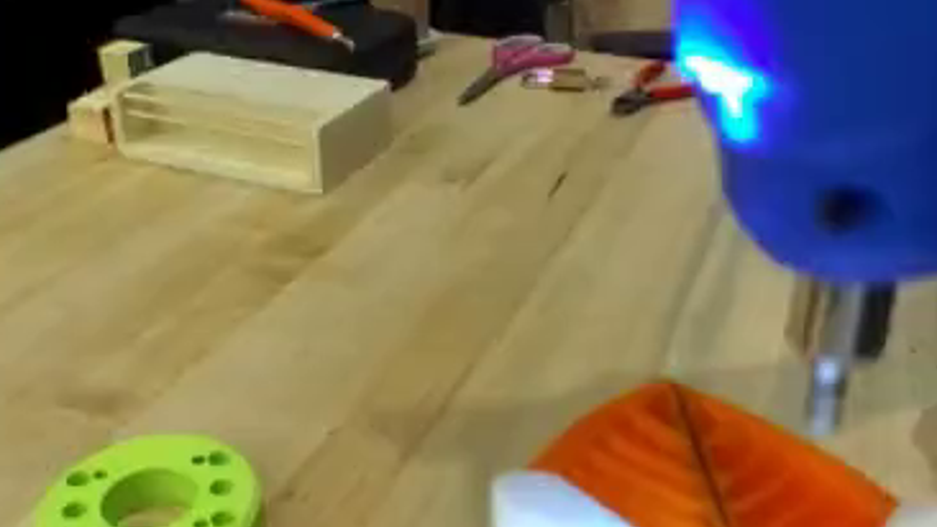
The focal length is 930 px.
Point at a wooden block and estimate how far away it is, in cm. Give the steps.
Location: (239, 116)
Edge pixels: (110, 100), (386, 144)
Span in the image = sqrt((386 - 110)^2 + (144 - 100)^2) = 279 px
Physical span: about 21.5 cm
Depth = focal length * physical span / span in the image = 930 * 21.5 / 279 = 71.7 cm
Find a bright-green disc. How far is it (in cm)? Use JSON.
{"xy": [149, 523], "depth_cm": 39.0}
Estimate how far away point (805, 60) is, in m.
0.085
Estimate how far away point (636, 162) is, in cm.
73.1
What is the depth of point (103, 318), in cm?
53.1
